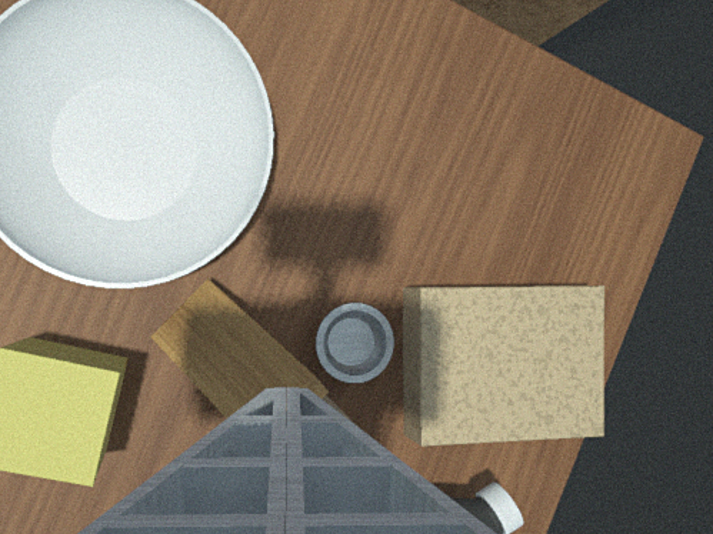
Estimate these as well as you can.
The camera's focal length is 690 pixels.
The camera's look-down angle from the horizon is 75°.
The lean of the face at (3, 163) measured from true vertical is 46°.
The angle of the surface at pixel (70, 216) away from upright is 57°.
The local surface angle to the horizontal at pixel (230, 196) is 46°.
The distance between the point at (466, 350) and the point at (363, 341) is 6 centimeters.
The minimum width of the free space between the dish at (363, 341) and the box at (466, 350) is 1 centimeter.
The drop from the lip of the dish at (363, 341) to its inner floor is 1 centimeter.
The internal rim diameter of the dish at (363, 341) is 4 centimeters.
